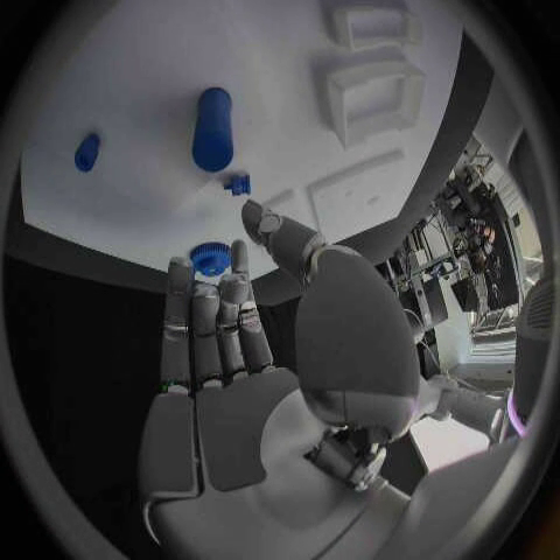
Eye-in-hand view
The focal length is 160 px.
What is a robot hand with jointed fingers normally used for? Grasping and handling objects
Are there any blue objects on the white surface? Yes, there are several blue objects on the white surface.
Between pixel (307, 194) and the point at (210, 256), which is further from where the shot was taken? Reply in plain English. Depth comparison of the point at (210, 256) and pixel (307, 194): the farther is the point at (210, 256).
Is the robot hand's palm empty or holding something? Empty
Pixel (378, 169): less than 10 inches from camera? yes
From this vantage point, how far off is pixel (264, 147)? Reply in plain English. The z-distance from the camera to pixel (264, 147) is 4.0 inches.
